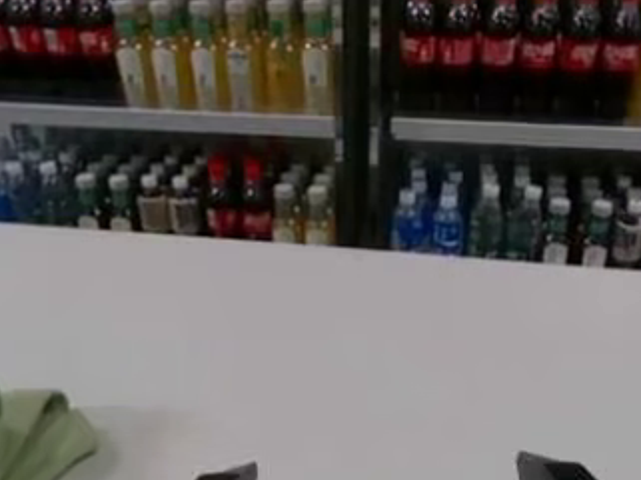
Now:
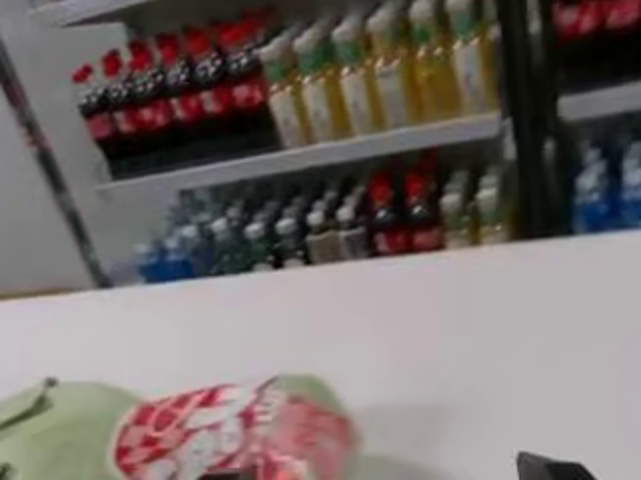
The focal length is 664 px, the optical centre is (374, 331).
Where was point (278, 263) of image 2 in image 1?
[105, 220]
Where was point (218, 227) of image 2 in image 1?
[47, 169]
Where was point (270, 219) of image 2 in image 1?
[104, 172]
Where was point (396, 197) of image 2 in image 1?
[232, 176]
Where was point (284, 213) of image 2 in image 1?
[119, 169]
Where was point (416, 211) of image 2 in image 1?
[249, 193]
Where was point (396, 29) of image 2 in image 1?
[253, 15]
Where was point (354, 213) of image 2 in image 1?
[189, 183]
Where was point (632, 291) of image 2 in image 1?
[358, 300]
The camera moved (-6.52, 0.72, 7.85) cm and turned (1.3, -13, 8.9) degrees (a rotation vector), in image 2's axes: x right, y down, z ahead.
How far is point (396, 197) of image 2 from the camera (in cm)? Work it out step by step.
Match in image 1: (232, 176)
Lens distortion: small
With the camera's turn undone = (232, 176) rotated by (-1.3, 13, -8.9) degrees = (364, 207)
Shift in x = 364 - 396 = -32 px
Pixels from centre = 364 - 374 = -10 px
Depth = (focal length · move right - pixels from centre · move ahead) / shift = (664 · (-6.52) - (-10) · 7.85) / (-32) = (-4329.28 - (-78.5)) / (-32) = -4250.78 / (-32) = 132.8 cm
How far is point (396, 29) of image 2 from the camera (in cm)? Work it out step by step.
Match in image 1: (253, 15)
Lens distortion: small
With the camera's turn undone = (253, 15) rotated by (-1.3, 13, -8.9) degrees = (360, 50)
Shift in x = 360 - 396 = -36 px
Pixels from centre = 360 - 374 = -14 px
Depth = (focal length · move right - pixels from centre · move ahead) / shift = (664 · (-6.52) - (-14) · 7.85) / (-36) = (-4329.28 - (-109.9)) / (-36) = -4219.38 / (-36) = 117.2 cm
